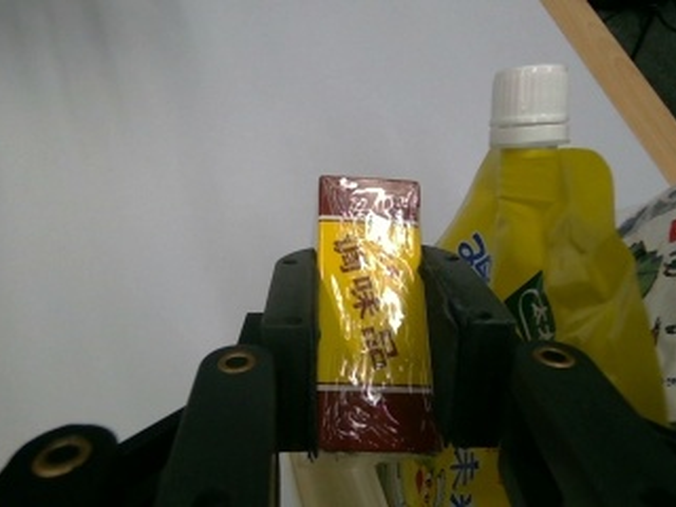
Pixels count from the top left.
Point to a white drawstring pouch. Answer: No white drawstring pouch in view, so I can't say.
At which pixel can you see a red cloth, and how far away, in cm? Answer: No red cloth in view, so I can't say.
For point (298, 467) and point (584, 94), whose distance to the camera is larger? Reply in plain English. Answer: The more distant is point (584, 94).
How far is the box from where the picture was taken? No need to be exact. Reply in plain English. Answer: Around 10 centimetres.
